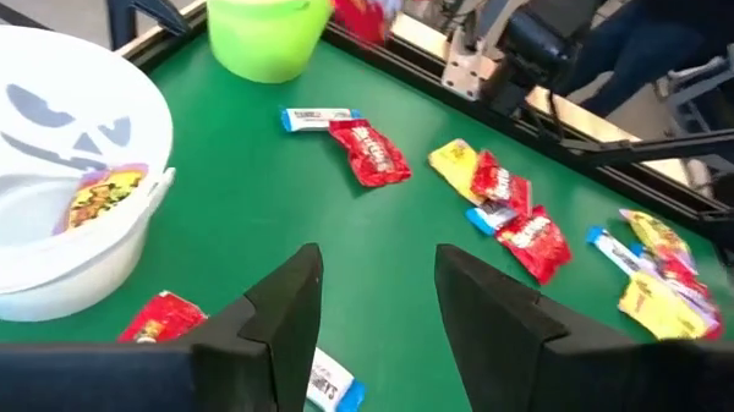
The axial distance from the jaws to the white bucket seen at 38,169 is 17.4 cm.
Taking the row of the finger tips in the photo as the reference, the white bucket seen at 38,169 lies above it.
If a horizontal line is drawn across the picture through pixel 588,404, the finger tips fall above it.
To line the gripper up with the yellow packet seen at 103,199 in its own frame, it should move 17.3 cm to the left and 3.7 cm down.
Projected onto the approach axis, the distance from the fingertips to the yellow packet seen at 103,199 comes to 14.8 cm.
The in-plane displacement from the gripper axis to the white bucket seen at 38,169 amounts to 23.3 cm to the left and 2.3 cm down.
